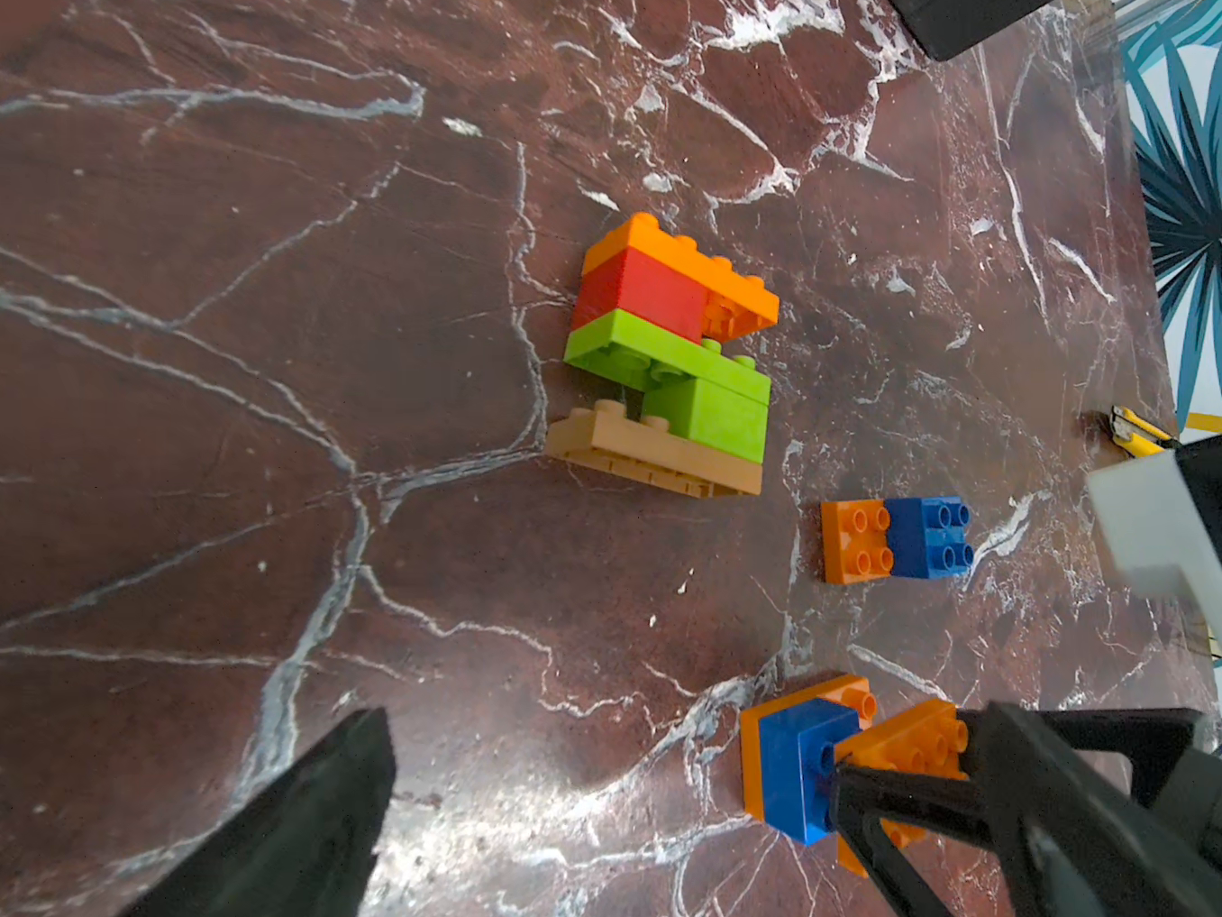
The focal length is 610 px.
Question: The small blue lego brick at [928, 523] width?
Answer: 3.6 cm

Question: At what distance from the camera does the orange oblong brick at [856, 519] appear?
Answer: 25.7 cm

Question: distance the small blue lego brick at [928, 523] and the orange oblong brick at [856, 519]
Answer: 3.2 cm

